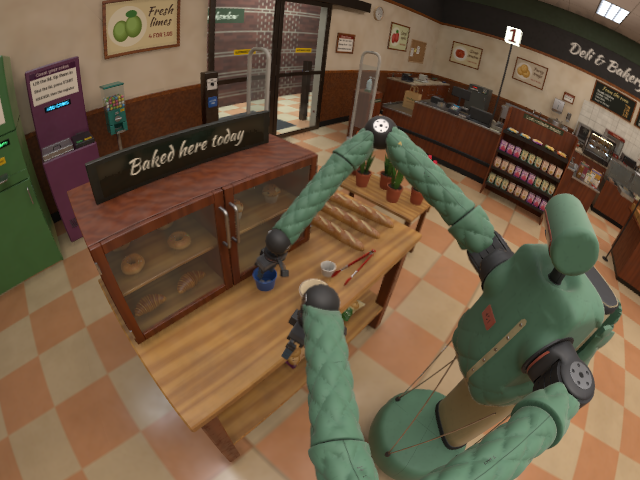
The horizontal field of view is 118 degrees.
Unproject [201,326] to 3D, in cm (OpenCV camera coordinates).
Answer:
(-42.0, 30.7, 101.6)

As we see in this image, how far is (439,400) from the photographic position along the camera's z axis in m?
1.427

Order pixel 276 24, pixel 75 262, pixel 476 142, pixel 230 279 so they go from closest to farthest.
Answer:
pixel 230 279 < pixel 75 262 < pixel 276 24 < pixel 476 142

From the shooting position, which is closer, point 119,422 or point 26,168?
point 119,422

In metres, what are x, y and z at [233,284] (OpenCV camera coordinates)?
(-0.340, 0.175, 1.177)

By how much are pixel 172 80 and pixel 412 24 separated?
18.662 feet

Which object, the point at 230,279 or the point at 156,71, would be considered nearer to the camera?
the point at 230,279

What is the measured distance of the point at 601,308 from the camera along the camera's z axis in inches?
20.57

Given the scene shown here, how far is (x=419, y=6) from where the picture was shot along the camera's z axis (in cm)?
552.3

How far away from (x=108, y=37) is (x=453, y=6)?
8.142 m

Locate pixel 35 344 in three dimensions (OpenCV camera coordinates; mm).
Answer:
(-2059, 756, 1479)

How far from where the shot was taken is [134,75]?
2.530m

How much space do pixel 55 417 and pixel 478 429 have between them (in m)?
2.284

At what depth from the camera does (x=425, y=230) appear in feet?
10.048

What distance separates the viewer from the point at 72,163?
203.8 cm

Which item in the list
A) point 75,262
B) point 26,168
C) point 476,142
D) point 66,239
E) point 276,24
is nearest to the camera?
point 26,168

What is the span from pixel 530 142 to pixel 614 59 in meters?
5.220

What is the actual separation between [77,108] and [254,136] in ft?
7.707

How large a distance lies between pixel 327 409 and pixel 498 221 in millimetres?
3727

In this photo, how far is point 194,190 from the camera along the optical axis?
889 mm

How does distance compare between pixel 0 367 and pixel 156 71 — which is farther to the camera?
pixel 156 71

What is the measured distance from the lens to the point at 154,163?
0.881m

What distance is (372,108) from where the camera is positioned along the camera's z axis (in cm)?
424.0
